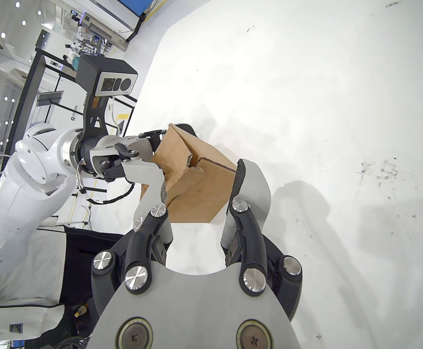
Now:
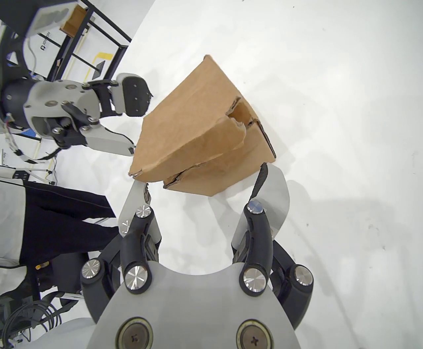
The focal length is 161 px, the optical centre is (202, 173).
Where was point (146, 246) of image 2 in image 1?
on the gripper
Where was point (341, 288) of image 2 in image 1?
hidden
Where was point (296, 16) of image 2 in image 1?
[231, 70]
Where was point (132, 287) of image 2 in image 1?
on the gripper
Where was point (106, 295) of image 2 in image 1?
on the gripper
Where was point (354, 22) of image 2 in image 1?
[265, 65]
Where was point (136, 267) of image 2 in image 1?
on the gripper
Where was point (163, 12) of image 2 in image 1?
[154, 83]
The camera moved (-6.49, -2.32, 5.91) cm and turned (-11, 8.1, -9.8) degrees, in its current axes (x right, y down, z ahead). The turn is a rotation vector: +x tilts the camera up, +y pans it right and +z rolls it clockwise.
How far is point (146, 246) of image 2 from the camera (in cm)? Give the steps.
Same point in image 1: it moves with the camera, so can't triangulate
Estimated depth ≈ 7.7 cm
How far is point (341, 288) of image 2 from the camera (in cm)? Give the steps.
Same point in image 1: hidden, so can't triangulate
Estimated depth ≈ 11.4 cm
